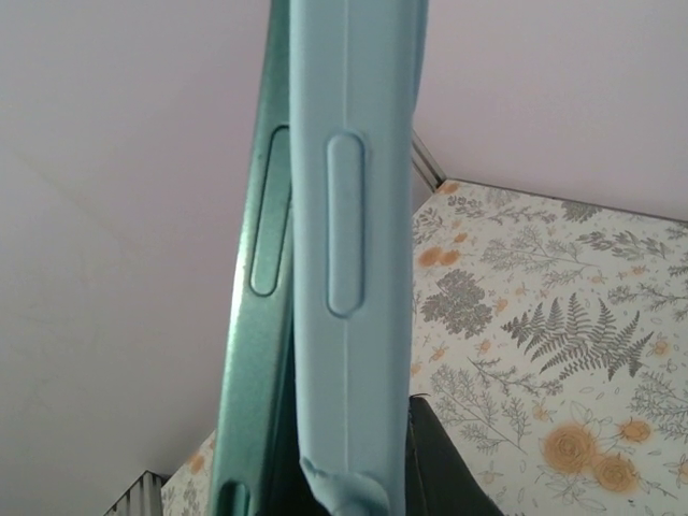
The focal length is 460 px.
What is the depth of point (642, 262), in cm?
47.7
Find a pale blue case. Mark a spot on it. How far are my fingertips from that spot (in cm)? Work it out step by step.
Where the fingertips would meet: at (387, 426), depth ≈ 9.5 cm
Pale blue case: at (355, 37), depth ≈ 4.8 cm
Forward = object depth - fingertip depth = 4.8 - 9.5 = -4.7 cm
Right of the fingertips ≈ -0.4 cm
Down from the fingertips ≈ -5.8 cm
Distance = sqrt(forward^2 + right^2 + down^2) = sqrt((-4.7)^2 + (-0.4)^2 + (-5.8)^2) = 7.5 cm
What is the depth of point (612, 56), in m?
0.393
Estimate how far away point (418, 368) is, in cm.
57.0
